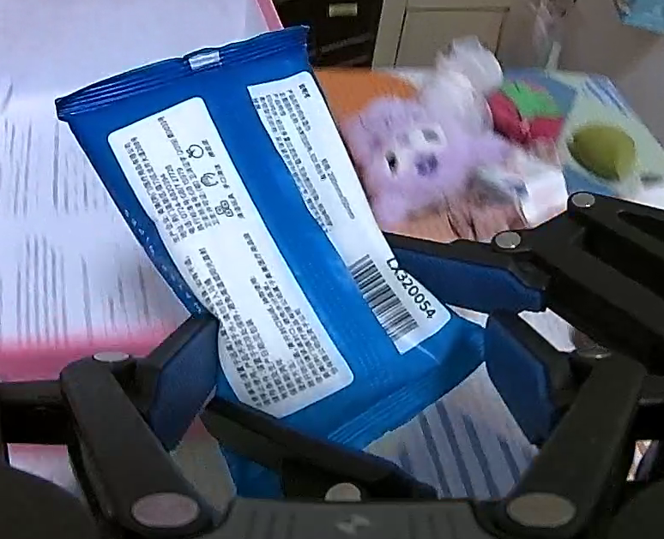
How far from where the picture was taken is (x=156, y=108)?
0.503ft

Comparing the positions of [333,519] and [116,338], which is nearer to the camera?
[333,519]

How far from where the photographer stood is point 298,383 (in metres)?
0.150

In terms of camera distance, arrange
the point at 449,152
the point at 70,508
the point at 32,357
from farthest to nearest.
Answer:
the point at 449,152, the point at 32,357, the point at 70,508

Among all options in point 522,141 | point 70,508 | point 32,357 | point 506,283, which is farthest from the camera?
point 522,141

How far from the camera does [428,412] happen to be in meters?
0.338

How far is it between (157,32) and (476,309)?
0.353m

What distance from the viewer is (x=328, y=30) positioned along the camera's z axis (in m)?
0.969

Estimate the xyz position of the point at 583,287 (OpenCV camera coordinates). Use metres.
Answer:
(0.058, 0.005, 0.142)

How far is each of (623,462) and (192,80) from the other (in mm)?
134

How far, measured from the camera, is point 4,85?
41.6 centimetres

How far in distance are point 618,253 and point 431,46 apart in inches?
51.12

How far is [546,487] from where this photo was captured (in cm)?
6.7

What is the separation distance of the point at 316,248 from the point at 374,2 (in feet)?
2.963

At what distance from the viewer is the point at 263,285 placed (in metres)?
0.152

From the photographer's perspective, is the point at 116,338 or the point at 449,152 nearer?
the point at 116,338

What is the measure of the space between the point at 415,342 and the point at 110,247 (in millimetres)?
261

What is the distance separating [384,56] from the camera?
1336 millimetres

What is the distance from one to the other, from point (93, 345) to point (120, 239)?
17.1 cm

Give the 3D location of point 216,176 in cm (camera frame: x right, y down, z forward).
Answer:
(-2.8, -2.3, 15.4)

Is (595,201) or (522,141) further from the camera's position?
(522,141)

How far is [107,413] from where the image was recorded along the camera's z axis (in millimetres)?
86

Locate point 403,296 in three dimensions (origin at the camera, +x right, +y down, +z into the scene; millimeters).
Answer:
(18, 7, 163)
